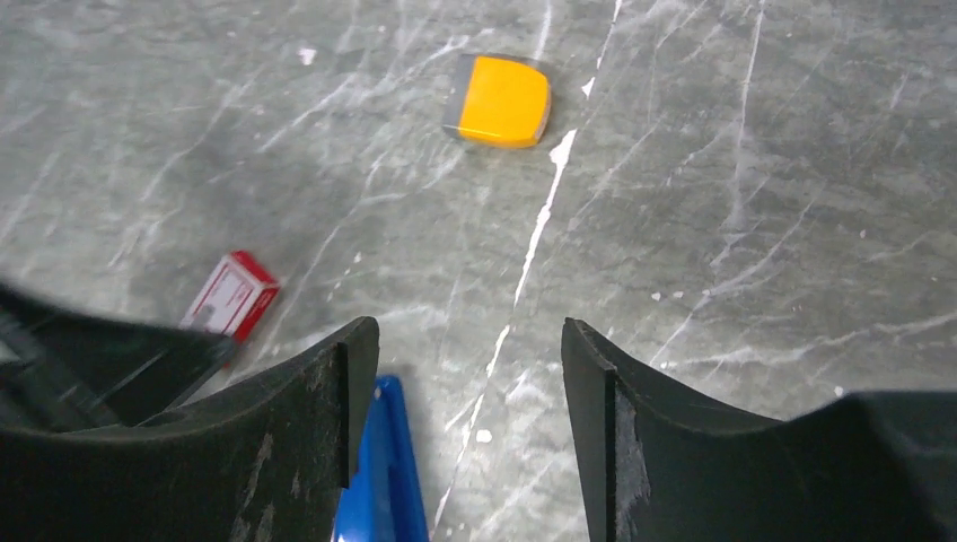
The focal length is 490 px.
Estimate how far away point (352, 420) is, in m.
0.122
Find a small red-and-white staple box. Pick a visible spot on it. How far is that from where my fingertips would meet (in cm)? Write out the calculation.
Where the fingertips would meet: at (468, 330), depth ≈ 14.9 cm
Small red-and-white staple box: at (234, 299), depth ≈ 30.3 cm
Forward = object depth − fingertip depth = 30.3 − 14.9 = 15.4 cm
Right of the fingertips ≈ -15.2 cm
Down from the fingertips ≈ 0.1 cm
Total distance = √(forward² + right² + down²) = √(15.4² + (-15.2)² + 0.1²) = 21.6 cm
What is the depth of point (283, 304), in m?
0.312
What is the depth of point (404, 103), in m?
0.293
